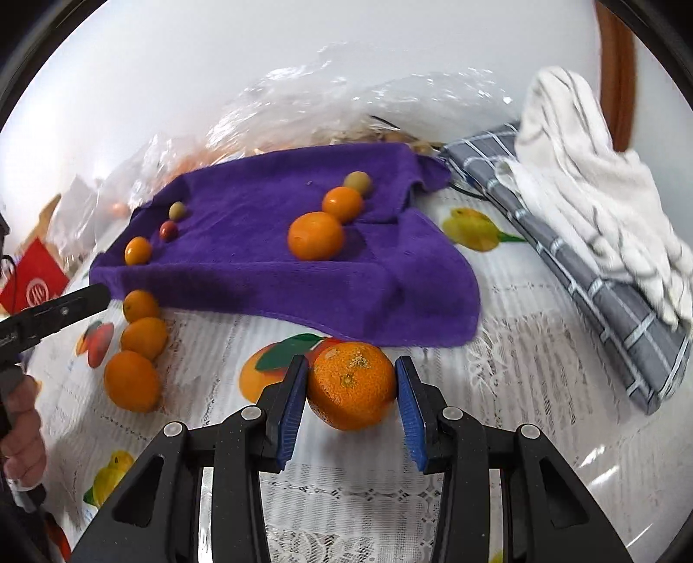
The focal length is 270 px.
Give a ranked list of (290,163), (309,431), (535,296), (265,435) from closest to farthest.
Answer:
(265,435)
(309,431)
(535,296)
(290,163)

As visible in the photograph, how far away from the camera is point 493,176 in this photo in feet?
0.660

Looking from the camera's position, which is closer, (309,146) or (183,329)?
(183,329)

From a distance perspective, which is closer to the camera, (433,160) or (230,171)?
(433,160)

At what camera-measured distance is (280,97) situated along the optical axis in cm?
29.9

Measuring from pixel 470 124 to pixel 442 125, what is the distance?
3.7cm

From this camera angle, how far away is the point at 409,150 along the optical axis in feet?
0.799

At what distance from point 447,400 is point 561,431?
7.0 cm

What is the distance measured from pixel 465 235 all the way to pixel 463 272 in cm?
8.1

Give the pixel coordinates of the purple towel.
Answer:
(277, 259)

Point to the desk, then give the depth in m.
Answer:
(541, 389), 0.111 m

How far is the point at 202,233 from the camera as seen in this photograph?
9.54 inches

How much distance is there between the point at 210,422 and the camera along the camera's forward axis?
0.124 metres

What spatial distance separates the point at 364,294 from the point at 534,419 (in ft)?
0.371

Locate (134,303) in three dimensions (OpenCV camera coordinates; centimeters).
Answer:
(-16.3, 0.6, 15.2)

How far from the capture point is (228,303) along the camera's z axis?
0.550 ft

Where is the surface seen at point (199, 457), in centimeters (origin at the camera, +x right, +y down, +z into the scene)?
(-4.7, 4.9, 6.0)

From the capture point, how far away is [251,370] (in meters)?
0.144

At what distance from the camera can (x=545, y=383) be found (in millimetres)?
113
